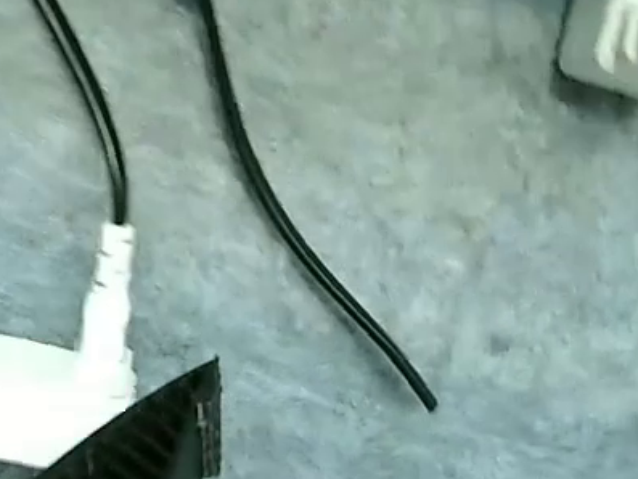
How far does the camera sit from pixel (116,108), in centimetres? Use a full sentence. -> From where the picture was taken, pixel (116,108) is about 17.9 cm away.
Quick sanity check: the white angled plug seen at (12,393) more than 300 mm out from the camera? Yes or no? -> No.
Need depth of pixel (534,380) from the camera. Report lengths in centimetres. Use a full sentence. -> Pixel (534,380) lies at roughly 22.6 cm from the camera.
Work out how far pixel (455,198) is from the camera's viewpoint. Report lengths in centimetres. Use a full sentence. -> The z-distance from the camera to pixel (455,198) is 20.8 cm.
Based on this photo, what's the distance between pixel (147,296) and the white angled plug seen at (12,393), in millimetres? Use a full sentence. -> The distance from pixel (147,296) to the white angled plug seen at (12,393) is 43 mm.
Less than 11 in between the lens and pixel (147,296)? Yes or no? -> Yes.
